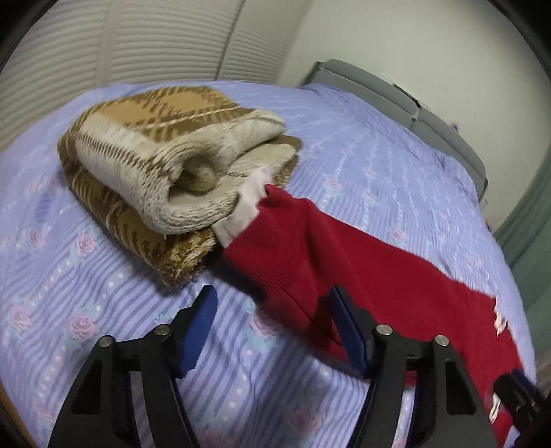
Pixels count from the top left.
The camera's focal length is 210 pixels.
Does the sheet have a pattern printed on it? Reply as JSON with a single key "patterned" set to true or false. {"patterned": true}
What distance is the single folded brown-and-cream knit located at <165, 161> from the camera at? 8.4 cm
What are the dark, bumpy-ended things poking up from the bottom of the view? The gripper's fingers
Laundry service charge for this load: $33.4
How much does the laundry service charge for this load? $33.4
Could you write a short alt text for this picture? A folded brown-and-cream knit and a red cloth item lie on a pale floral-patterned sheet, with black gripper fingers in front.
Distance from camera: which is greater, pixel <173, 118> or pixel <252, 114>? Pixel <252, 114>
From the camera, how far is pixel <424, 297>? 15.9 cm
